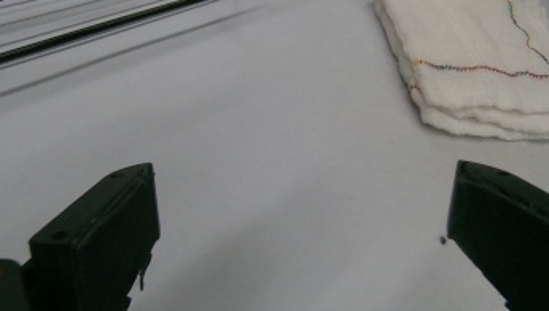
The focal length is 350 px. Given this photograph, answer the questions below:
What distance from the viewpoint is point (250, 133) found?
0.590ft

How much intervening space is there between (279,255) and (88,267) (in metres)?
0.091

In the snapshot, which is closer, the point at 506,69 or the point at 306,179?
the point at 306,179

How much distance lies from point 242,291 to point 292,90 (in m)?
0.118

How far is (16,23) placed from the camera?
0.200 meters

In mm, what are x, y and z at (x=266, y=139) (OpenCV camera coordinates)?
(-4, -8, 179)

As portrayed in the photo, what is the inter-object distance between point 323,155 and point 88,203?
0.126 meters

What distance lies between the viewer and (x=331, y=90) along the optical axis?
211 mm

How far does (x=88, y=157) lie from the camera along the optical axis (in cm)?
15.6

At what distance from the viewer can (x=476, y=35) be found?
243mm

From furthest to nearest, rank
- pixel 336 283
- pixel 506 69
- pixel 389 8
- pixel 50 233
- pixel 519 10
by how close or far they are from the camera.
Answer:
pixel 519 10, pixel 389 8, pixel 506 69, pixel 336 283, pixel 50 233

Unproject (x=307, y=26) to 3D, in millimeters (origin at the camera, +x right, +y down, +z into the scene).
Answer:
(24, -92, 247)

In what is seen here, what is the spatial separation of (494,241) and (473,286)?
0.087 meters

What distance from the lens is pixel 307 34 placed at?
0.793 ft

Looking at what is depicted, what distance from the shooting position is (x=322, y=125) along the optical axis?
0.630ft

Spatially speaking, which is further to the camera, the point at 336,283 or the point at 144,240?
the point at 336,283

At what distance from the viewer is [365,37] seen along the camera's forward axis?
0.251 m

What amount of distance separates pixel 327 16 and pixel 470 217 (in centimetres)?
21.0

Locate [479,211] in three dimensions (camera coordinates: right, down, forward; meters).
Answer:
(0.049, 0.013, 0.082)

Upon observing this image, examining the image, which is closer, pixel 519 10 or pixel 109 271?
pixel 109 271

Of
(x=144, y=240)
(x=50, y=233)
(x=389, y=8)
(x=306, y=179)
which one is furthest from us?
(x=389, y=8)

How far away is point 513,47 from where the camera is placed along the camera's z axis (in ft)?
0.811

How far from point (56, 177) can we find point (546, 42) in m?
0.343
